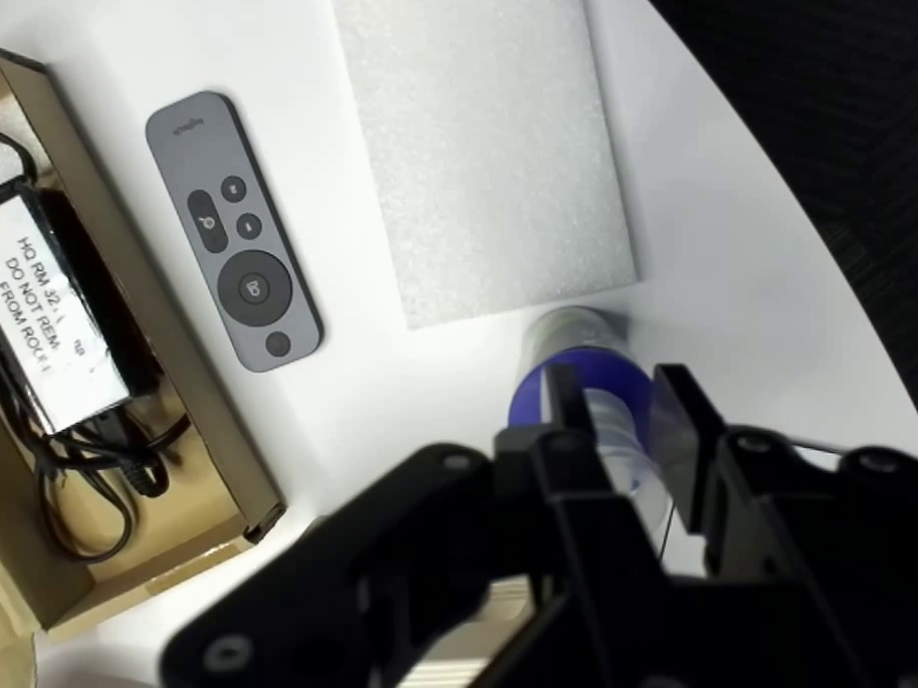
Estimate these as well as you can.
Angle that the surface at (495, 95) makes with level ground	1°
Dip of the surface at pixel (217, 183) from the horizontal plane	1°
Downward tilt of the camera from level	79°
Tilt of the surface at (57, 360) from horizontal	4°
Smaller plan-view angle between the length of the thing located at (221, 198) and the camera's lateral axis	69°
